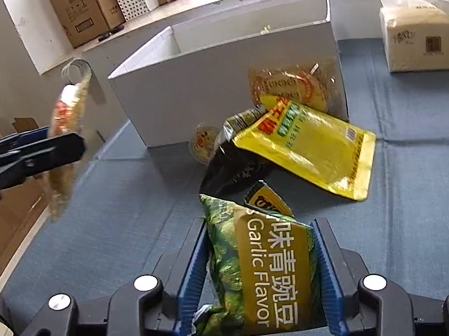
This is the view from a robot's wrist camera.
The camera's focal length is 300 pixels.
Q1. The green garlic pea bag at (263, 280) stays put; to reach it, must the white box at (224, 86) move farther from the camera or closer to it?
A) closer
B) farther
A1. A)

Q2. Select right or left: which side of the black bag at (234, 164) is the tissue pack on in the image?
A) left
B) right
A2. B)

Q3. To bring the white box at (224, 86) to the tissue pack, should the robot move it toward the left or the right side of the image?
A) right
B) left
A3. A)

Q4. Tell me whether the yellow bag at (311, 149) is left or right of the black bag at (234, 164) in the image.
A) left
B) right
A4. B)

Q5. Would getting the black bag at (234, 164) to the green garlic pea bag at (263, 280) involve moving it closer to the camera or farther from the camera?
A) farther
B) closer
A5. B)

Q6. hey, in this photo is the tissue pack on the left or right side of the green garlic pea bag at (263, 280)?
A) left
B) right
A6. B)

Q7. To head to the yellow bag at (311, 149), should the tissue pack move down or up in the image?
A) down
B) up
A7. A)

Q8. To end up at the tissue pack, does the green garlic pea bag at (263, 280) have to move farther from the camera or closer to it?
A) farther
B) closer
A8. A)

